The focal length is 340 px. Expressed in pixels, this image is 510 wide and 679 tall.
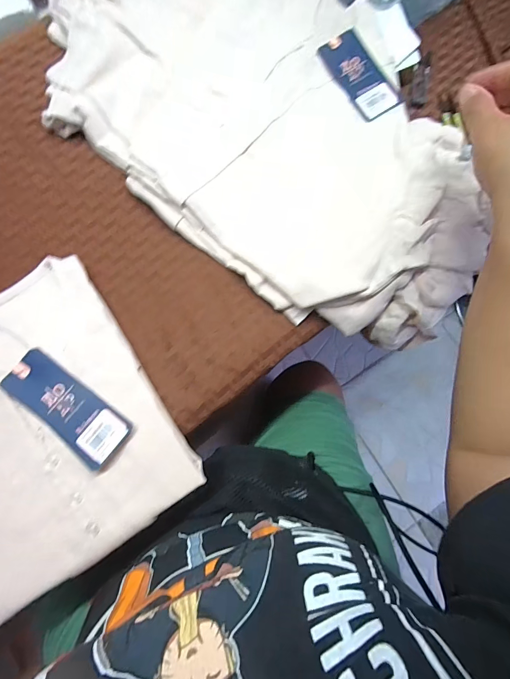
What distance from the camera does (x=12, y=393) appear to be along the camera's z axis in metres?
0.296

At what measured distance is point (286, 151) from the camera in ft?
1.180

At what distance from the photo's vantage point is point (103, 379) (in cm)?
30.5

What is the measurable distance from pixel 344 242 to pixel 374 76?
203mm

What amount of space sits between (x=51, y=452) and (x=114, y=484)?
6.2 centimetres

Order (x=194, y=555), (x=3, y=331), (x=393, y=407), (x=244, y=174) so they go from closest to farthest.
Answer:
(x=194, y=555)
(x=3, y=331)
(x=244, y=174)
(x=393, y=407)

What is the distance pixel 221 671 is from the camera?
0.170 metres

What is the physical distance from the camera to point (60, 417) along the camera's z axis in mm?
296

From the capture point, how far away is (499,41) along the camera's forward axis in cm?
46.9

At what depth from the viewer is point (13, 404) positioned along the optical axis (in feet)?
0.976

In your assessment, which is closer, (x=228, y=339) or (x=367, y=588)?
(x=367, y=588)

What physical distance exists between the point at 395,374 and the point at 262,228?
83.3 centimetres

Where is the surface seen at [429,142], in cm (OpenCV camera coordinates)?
(17.5, -19.8, 33.7)

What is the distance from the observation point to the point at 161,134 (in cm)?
36.3

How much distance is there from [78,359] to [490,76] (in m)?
0.417

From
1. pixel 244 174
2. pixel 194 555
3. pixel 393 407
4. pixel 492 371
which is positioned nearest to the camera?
pixel 492 371

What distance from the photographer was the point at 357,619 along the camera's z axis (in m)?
0.160

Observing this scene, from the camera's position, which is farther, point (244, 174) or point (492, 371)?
point (244, 174)

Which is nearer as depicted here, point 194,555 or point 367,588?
point 367,588

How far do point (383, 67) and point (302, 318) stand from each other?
0.302m

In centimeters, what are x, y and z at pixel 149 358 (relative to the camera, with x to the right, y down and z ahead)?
(-10.7, 1.9, 33.9)

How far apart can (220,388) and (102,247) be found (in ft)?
0.663

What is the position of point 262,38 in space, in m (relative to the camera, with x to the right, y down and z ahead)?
(0.008, -0.343, 0.382)
